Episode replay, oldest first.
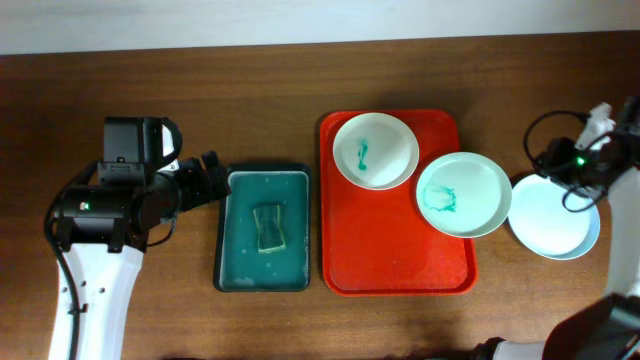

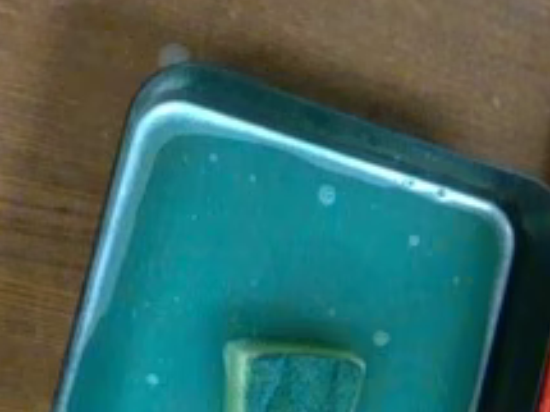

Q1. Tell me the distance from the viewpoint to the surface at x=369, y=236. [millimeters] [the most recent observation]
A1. 355 mm, roughly.

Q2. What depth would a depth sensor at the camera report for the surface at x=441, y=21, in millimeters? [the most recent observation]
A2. It's roughly 391 mm from the lens.

